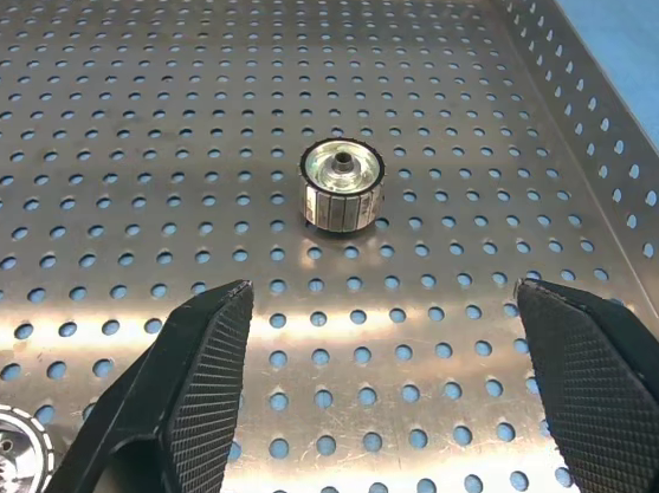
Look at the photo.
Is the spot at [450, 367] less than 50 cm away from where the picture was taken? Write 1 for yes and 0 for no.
1

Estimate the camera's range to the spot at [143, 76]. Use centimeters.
28.4 cm

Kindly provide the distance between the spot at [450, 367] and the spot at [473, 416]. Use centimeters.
2.1 cm

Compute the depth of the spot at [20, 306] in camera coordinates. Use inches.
7.5 in

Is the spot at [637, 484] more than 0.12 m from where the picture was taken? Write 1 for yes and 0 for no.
0

